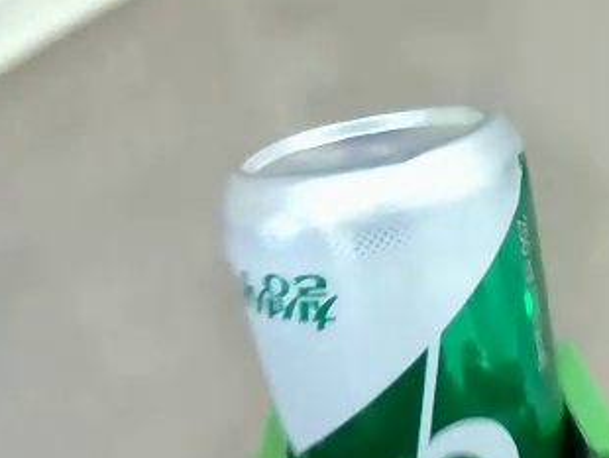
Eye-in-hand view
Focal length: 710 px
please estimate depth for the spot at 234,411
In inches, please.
Approximately 11.8 inches.
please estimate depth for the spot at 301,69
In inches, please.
Approximately 10.3 inches.
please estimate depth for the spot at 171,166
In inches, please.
Approximately 10.9 inches.
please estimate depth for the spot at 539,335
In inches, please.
Approximately 4.2 inches.
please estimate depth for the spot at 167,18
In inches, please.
Approximately 10.3 inches.
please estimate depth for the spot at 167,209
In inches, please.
Approximately 11.0 inches.
